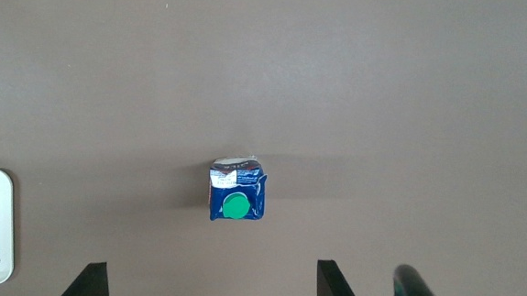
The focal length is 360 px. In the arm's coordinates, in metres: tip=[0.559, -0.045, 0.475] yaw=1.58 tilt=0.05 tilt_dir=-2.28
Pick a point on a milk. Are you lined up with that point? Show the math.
Milk: at (236, 190)
Where the gripper would land: (238, 150)
Offset right in the picture ≈ 0.002 m
Offset up in the picture ≈ -0.028 m
Picture right, in the arm's axes = (cos(yaw), sin(yaw)) = (cos(1.58), sin(1.58)) = (-0.009, 1.000)
Picture up, in the arm's axes = (-sin(yaw), cos(yaw)) = (-1.000, -0.009)
Move = offset right × picture right + offset up × picture up = 0.002 × (-0.009, 1.000) + (-0.028) × (-1.000, -0.009) = (0.028, 0.002) m
Goal = tip + move = (0.559, -0.045) + (0.028, 0.002) = (0.587, -0.043) m
Length of the move = √(0.028² + 0.002²) = 0.028 m
Lined up (within 0.02 m)? 0.028 ≥ 0.02, so no
